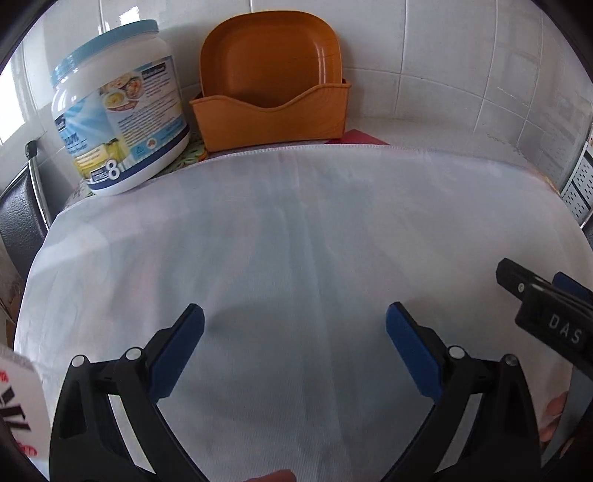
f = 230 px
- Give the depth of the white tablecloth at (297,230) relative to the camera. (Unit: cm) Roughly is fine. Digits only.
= 15
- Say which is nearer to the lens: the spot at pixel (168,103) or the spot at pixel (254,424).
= spot at pixel (254,424)
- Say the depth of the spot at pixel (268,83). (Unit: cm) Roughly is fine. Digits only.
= 20
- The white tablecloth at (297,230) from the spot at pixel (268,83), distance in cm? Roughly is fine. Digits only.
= 17
